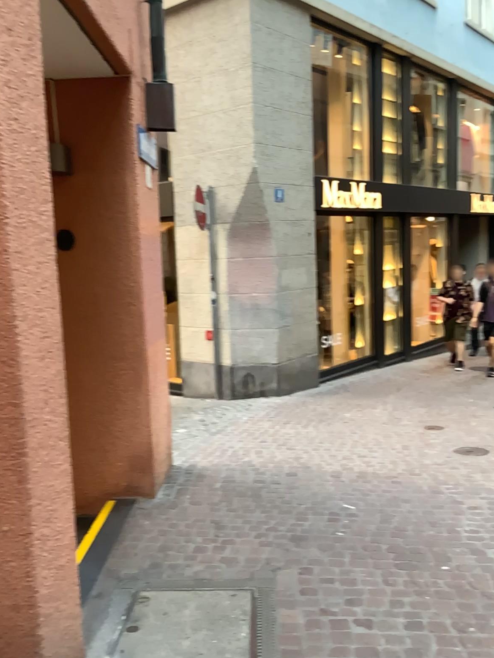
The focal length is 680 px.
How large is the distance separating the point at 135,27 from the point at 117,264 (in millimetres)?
1574

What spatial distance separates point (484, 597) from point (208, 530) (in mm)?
1529

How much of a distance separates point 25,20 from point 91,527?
2.75 m

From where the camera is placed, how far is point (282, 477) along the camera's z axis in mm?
4884

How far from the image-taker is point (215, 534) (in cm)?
384

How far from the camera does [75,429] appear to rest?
436 cm

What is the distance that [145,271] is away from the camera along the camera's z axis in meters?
4.58

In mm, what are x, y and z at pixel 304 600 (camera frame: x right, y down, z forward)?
(253, 1211, 3031)

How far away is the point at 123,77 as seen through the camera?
4.12 metres

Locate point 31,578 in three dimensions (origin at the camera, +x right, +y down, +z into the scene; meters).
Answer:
(-0.67, 0.77, 2.08)

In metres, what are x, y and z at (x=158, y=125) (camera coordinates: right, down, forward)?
(-0.63, -1.44, 4.75)

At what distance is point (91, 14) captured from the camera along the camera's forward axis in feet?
9.54

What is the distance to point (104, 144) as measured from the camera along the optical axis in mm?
4236

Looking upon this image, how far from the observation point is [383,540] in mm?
3727

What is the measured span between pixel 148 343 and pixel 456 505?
227 cm

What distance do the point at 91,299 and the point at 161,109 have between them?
1.49m

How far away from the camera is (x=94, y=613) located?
2926 millimetres
